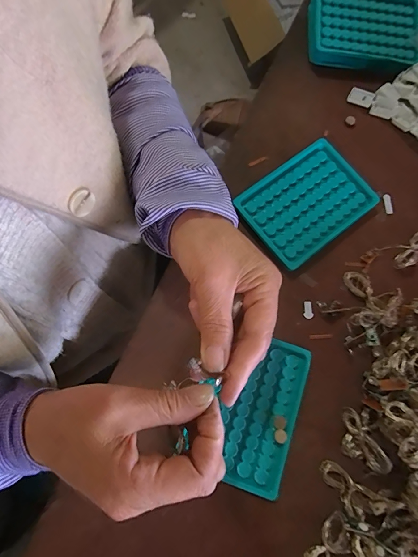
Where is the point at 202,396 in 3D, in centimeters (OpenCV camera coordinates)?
(-0.5, 7.6, 21.0)

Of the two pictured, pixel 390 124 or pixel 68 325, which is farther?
pixel 390 124

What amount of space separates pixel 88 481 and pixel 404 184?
1.405ft

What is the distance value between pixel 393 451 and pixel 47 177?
0.37 meters

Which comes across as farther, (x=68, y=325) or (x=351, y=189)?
(x=351, y=189)

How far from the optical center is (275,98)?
405mm

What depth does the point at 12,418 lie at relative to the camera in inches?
8.01

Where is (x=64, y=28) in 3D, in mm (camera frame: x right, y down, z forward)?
(-91, -158, 202)

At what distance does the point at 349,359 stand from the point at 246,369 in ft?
0.51

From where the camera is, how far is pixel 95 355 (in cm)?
42.5

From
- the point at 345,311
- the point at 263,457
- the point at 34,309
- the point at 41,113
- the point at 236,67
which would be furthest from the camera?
the point at 236,67

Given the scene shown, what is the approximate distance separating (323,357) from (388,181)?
0.22 metres

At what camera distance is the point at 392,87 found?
41.0 centimetres

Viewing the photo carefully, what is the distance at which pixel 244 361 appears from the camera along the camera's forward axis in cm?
22.2

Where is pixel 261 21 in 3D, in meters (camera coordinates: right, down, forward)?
(0.206, -1.015, 1.299)

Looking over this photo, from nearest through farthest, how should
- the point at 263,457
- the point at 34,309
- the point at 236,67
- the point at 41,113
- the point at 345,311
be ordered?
the point at 41,113
the point at 34,309
the point at 263,457
the point at 345,311
the point at 236,67

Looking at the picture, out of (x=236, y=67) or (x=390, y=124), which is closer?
(x=390, y=124)

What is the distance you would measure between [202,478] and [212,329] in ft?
0.29

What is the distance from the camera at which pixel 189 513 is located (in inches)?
11.07

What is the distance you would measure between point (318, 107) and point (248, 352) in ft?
1.10

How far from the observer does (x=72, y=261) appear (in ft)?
0.95

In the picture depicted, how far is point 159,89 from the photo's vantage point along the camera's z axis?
0.31 m

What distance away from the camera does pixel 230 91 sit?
4.581 feet
